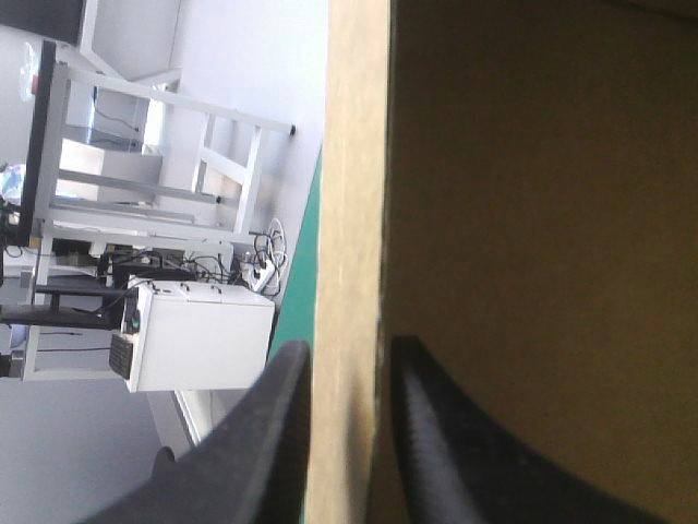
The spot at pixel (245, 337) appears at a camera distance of 2.31 m.
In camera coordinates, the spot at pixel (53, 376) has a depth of 2.42 m.
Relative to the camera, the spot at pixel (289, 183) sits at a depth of 2.42 m.
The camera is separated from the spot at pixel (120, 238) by 2.38 m.
